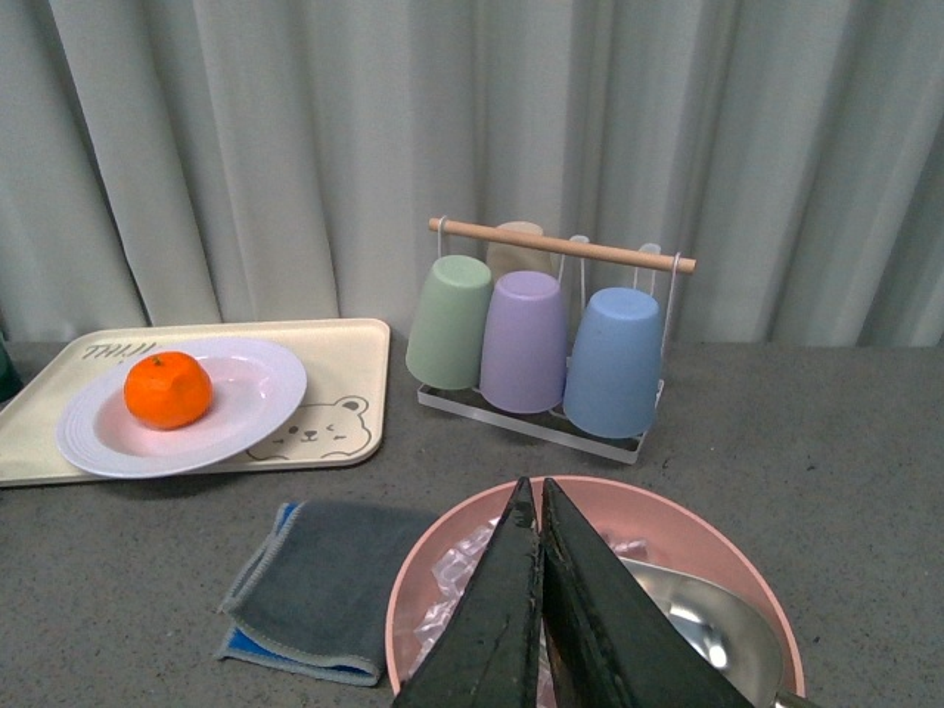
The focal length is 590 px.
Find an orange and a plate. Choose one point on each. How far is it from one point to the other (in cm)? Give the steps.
Orange: at (168, 390), depth ≈ 54.3 cm
Plate: at (260, 379), depth ≈ 63.5 cm
Offset in the image plane ≈ 5.3 cm
Depth offset = 63.5 - 54.3 = 9.2 cm
Straight-line distance = √(offset in the image plane² + depth offset²) = √(5.3² + 9.2²) = 10.6 cm
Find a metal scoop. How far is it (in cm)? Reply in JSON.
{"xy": [719, 623], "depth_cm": 29.1}
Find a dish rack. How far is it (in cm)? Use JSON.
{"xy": [549, 427], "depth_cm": 56.3}
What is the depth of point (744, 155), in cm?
64.7
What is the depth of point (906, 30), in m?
0.565
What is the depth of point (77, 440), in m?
0.516
